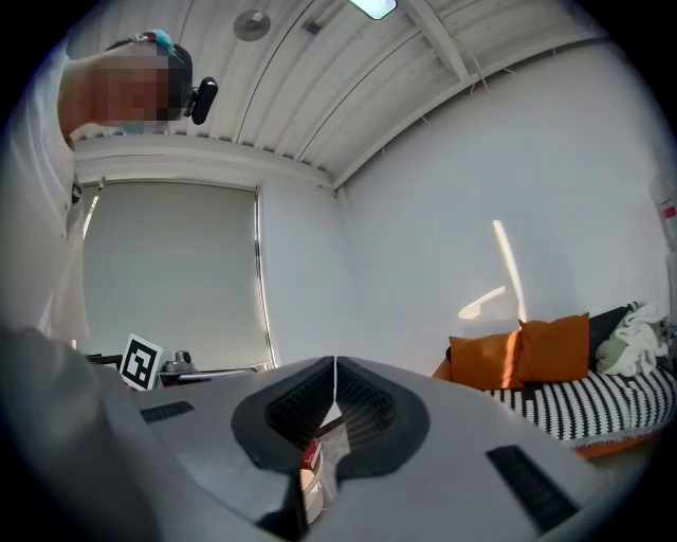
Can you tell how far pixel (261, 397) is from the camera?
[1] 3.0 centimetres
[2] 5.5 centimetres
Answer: 2
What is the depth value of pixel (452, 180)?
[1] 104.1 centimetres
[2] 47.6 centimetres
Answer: 1
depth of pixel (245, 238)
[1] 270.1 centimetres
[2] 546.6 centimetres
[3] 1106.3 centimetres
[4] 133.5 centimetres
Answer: 4
